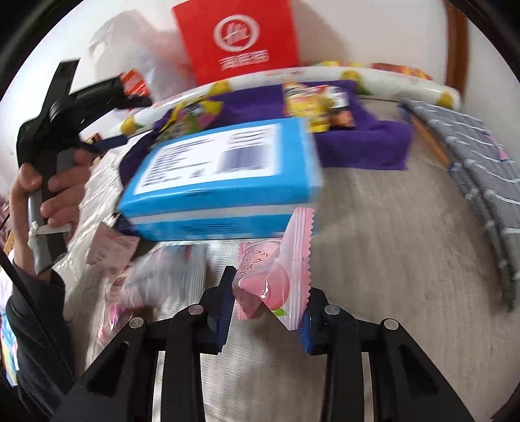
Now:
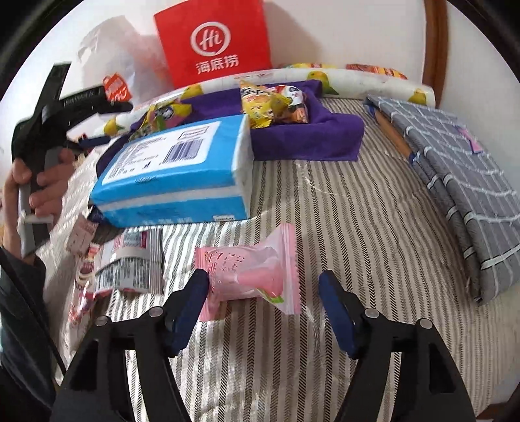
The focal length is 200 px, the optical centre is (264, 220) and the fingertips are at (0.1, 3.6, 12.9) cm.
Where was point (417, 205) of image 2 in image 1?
[459, 218]
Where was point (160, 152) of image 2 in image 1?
[210, 158]
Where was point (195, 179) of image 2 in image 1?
[264, 194]
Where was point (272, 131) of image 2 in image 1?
[323, 137]
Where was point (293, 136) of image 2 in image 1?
[348, 143]
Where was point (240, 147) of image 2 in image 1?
[312, 157]
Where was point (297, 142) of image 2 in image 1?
[351, 150]
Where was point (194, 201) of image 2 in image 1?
[257, 217]
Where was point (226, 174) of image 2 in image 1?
[305, 191]
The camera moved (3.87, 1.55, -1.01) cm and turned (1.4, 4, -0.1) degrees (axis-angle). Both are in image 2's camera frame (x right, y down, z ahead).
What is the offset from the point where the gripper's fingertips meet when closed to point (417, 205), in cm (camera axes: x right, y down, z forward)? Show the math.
Same point in image 1: (459, 218)
Lens distortion: too large to triangulate
Depth by eye ≈ 15.1 cm
Right of the camera ≈ 14.8 cm
Down from the camera ≈ -1.4 cm
From the fingertips = (right, down, depth) − fingertips = (14.8, -1.4, 15.1) − (0.1, 3.6, 12.9) = (14.7, -5.0, 2.2) cm
Between the fingers? no
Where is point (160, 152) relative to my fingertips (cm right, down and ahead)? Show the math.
Same point in image 1: (210, 158)
Lens distortion: too large to triangulate
Depth by eye ≈ 14.6 cm
Right of the camera ≈ -8.8 cm
Down from the camera ≈ -5.8 cm
From the fingertips = (right, down, depth) − fingertips = (-8.8, -5.8, 14.6) − (0.1, 3.6, 12.9) = (-8.9, -9.4, 1.7) cm
Between the fingers? no
